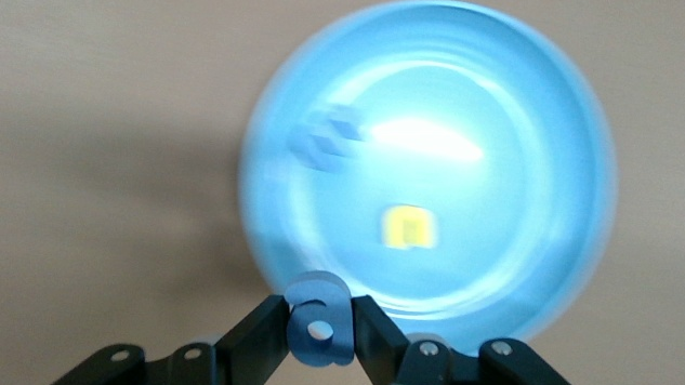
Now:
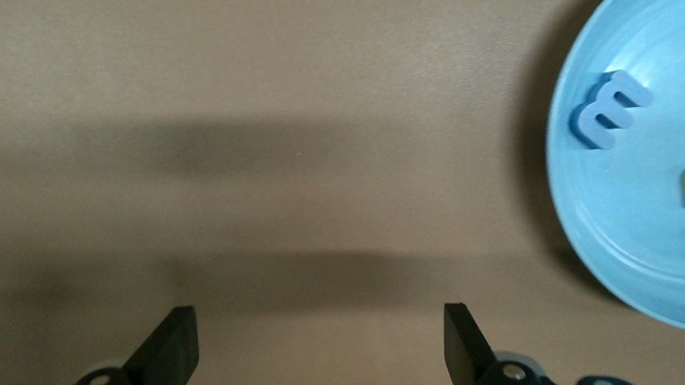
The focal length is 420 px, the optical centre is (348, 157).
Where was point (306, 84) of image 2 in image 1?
[63, 43]
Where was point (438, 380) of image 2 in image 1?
hidden
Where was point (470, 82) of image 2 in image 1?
[216, 81]
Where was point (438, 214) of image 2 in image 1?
[161, 196]
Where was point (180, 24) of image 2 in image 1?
out of view
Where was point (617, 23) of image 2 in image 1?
[347, 61]
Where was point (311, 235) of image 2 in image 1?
[31, 186]
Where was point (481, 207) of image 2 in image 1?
[202, 199]
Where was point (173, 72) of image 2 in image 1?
out of view
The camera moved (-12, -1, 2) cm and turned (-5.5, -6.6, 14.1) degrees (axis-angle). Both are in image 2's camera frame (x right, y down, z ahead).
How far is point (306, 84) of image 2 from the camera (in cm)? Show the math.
In image 1: (63, 43)
Lens distortion: small
Without the rotation = (63, 43) rotated by (5.5, 6.6, -14.1) degrees = (101, 73)
Disparity in x = 101 − 306 = -205 px
Pixels from centre = 101 − 348 = -247 px
Depth = (focal length × move right − pixels from centre × move ahead) / disparity = (420 × (-12) − (-247) × 2) / (-205) = (-5040 − (-494)) / (-205) = -4546 / (-205) = 22.2 cm
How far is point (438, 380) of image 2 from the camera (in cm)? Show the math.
In image 1: hidden, so can't triangulate
Depth ≈ 23.8 cm
